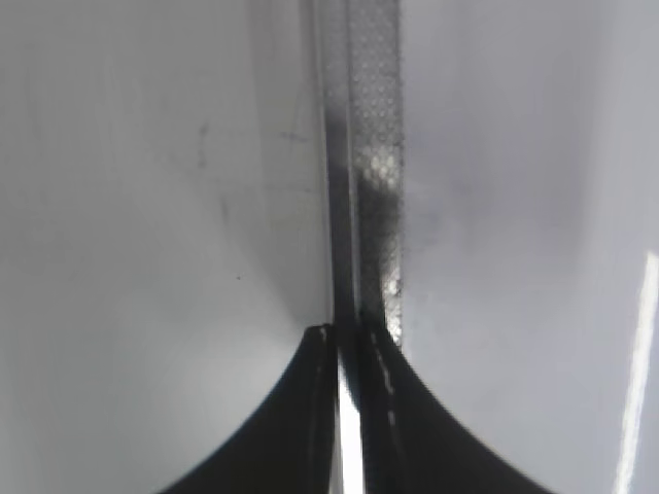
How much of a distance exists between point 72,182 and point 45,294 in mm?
28

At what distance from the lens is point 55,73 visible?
10.2 cm

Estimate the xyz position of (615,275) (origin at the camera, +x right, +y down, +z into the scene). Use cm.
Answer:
(6.8, 1.1, 12.2)

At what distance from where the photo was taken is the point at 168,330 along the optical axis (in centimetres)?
12.0

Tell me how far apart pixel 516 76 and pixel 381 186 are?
0.115ft

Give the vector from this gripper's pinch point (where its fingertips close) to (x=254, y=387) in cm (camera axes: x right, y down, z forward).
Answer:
(-2.1, 0.8, 0.8)

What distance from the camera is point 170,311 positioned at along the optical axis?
11.9 cm

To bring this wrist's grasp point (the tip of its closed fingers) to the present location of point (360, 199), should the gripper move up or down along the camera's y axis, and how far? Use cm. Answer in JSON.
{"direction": "up", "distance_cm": 3.8}

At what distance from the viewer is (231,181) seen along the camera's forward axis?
0.105 meters

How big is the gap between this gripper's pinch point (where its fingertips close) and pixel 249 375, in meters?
0.024

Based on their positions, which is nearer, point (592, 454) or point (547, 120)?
point (547, 120)

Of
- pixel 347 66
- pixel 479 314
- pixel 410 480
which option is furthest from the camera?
pixel 479 314

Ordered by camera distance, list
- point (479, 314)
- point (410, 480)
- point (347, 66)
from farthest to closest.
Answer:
point (479, 314) → point (347, 66) → point (410, 480)

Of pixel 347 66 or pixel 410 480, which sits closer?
pixel 410 480

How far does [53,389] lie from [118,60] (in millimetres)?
79

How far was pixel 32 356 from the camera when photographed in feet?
0.395

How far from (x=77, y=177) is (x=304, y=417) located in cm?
7.0

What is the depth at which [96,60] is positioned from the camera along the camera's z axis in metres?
0.101

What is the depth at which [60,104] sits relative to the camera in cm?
10.3

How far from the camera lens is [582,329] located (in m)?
0.126

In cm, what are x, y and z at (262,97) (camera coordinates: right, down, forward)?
(-1.3, -2.6, 9.8)

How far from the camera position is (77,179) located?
108 millimetres

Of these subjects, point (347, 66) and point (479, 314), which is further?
point (479, 314)

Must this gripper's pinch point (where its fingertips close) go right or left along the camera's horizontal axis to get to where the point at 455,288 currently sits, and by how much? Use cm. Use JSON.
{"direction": "right", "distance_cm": 2.6}

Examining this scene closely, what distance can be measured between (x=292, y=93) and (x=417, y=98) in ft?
0.080

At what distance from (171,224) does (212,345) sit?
0.031 metres

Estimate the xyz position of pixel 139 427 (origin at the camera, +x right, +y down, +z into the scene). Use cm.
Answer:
(-4.8, 4.9, 12.8)
